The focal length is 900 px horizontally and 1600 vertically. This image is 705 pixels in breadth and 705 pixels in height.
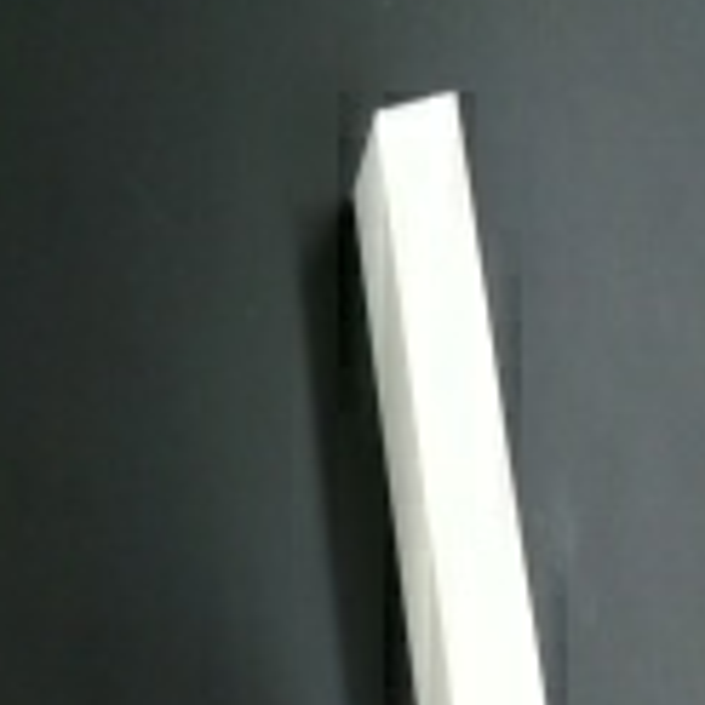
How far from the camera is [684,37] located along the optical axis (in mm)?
276

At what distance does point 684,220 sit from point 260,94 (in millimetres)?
120

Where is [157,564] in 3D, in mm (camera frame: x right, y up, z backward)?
(-49, -30, -223)

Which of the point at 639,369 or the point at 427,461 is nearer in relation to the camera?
the point at 427,461

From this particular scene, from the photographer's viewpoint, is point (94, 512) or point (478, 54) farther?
point (478, 54)

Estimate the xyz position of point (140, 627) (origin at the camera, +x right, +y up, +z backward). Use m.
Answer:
(-0.052, -0.038, -0.219)

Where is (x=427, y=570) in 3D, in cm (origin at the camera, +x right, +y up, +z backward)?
(1.7, -2.9, -21.4)

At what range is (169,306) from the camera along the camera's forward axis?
0.768ft

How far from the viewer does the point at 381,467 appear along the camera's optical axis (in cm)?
23.8

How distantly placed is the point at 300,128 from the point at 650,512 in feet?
0.36

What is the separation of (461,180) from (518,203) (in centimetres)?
4.1

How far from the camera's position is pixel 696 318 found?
26.1 cm

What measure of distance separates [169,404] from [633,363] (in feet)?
0.41

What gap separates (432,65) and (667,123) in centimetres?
6.8

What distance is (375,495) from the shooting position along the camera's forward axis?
23.6 centimetres

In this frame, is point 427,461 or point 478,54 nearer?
point 427,461

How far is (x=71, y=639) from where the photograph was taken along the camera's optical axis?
0.22 m

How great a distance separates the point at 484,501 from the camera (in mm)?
212

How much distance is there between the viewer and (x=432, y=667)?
8.51 inches

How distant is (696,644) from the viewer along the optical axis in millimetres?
246
